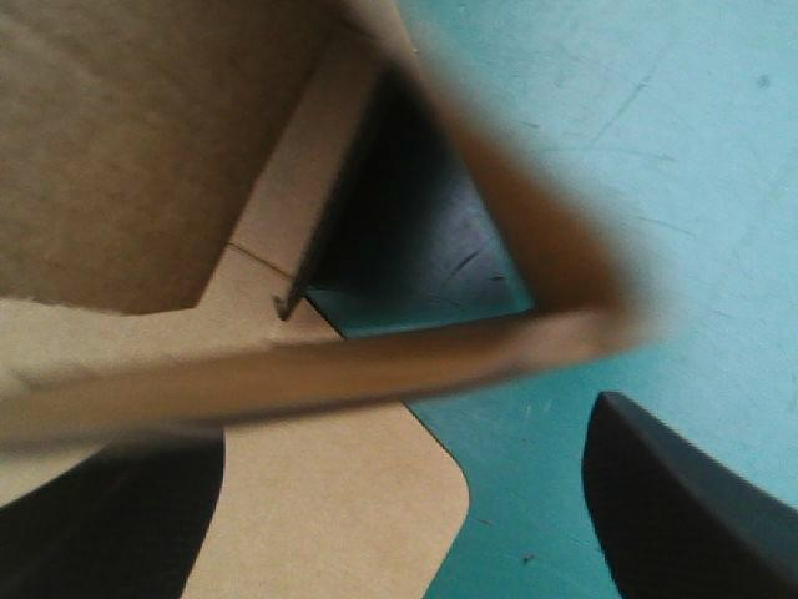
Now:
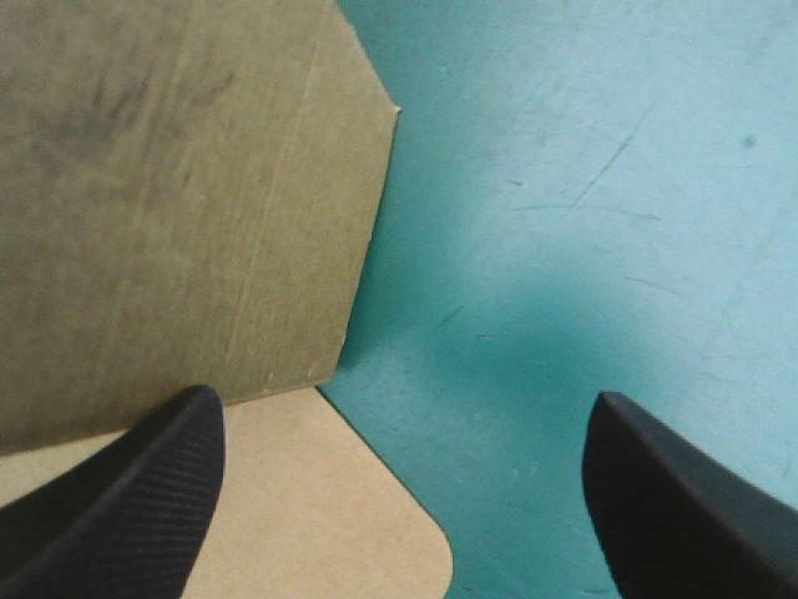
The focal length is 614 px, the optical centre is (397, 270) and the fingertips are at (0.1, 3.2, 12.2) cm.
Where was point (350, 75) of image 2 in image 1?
[381, 19]
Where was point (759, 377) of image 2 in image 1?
[769, 316]
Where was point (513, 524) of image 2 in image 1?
[525, 461]
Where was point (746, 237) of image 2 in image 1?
[758, 177]
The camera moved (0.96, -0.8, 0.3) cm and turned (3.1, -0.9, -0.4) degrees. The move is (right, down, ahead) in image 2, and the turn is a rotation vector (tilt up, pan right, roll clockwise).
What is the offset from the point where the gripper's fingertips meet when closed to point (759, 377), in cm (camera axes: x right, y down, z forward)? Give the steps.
Match in image 1: (769, 316)
Lens distortion: small
Without the rotation = (769, 316) rotated by (-3.1, 0.9, 0.4) degrees = (784, 353)
Parallax in x = 784 - 759 = 25 px
Pixels from centre = 784 - 397 = 387 px
Depth = (focal length * move right - pixels from centre * move ahead) / parallax = (614 * 0.96 - 387 * 0.3) / 25 = (589.44 - 116.1) / 25 = 473.34 / 25 = 18.9 cm
Right of the camera = (x - centre x) * depth / focal length = (759 - 397) * 18.9 / 614 = 11.1 cm
Down from the camera = (y - centre y) * depth / focal length = (377 - 270) * 18.9 / 614 = 3.3 cm
Offset = (right, down, depth) - fingertips = (11.1, 3.3, 18.9) - (0.1, 3.2, 12.2) = (11.0, 0.1, 6.7) cm
Between the fingers? no
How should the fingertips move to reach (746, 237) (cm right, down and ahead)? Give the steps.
Match in image 1: (758, 177)
Lens distortion: small
Without the rotation = (758, 177) rotated by (-3.1, 0.9, 0.4) degrees = (769, 213)
Parallax in y = 213 - 237 = -24 px
Pixels from centre = 213 - 270 = -57 px
Depth = (focal length * move down - pixels from centre * move ahead) / parallax = (614 * (-0.8) - (-57) * 0.3) / (-24) = (-491.2 - (-17.1)) / (-24) = -474.1 / (-24) = 19.8 cm
Right of the camera ~ 11.1 cm
Down from the camera ~ -1.0 cm
Offset = (right, down, depth) - fingertips = (11.1, -1.0, 19.8) - (0.1, 3.2, 12.2) = (11.0, -4.2, 7.6) cm
Between the fingers? no
